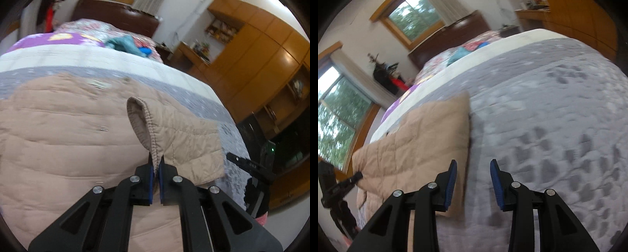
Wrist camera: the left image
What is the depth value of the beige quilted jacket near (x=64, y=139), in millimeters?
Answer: 145 millimeters
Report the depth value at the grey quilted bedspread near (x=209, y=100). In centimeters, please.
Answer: 57.4 centimeters
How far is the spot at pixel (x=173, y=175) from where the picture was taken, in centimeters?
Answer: 8.7 centimeters
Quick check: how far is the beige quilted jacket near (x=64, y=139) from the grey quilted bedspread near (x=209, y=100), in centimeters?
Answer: 62.8 centimeters
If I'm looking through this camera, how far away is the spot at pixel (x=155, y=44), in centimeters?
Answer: 199.8 centimeters
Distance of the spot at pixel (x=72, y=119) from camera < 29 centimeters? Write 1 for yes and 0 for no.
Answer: 1
